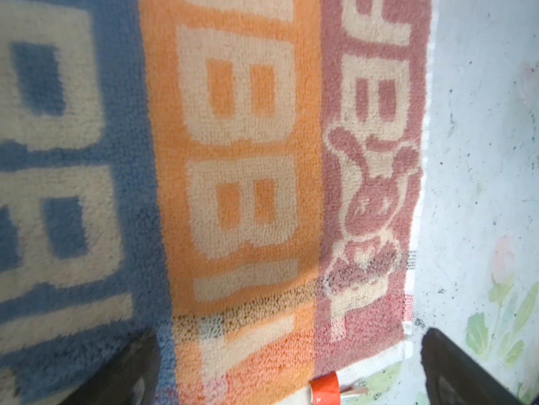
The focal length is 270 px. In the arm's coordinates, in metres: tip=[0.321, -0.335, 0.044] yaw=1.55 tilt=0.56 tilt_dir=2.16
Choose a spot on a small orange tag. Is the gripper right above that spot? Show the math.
Small orange tag: pixel (326, 395)
Where the gripper would land: (265, 313)
Offset right in the picture ≈ 0.033 m
Offset up in the picture ≈ -0.053 m
Picture right, in the arm's axes = (cos(yaw), sin(yaw)) = (cos(1.55), sin(1.55)) = (0.021, 1.000)
Picture up, in the arm's axes = (-sin(yaw), cos(yaw)) = (-1.000, 0.021)
Move = offset right × picture right + offset up × picture up = 0.033 × (0.021, 1.000) + (-0.053) × (-1.000, 0.021) = (0.054, 0.032) m
Target = tip + move = (0.321, -0.335) + (0.054, 0.032) = (0.375, -0.303) m
Length of the move = √(0.054² + 0.032²) = 0.063 m
Lined up (within 0.02 m)? 0.063 ≥ 0.02, so no
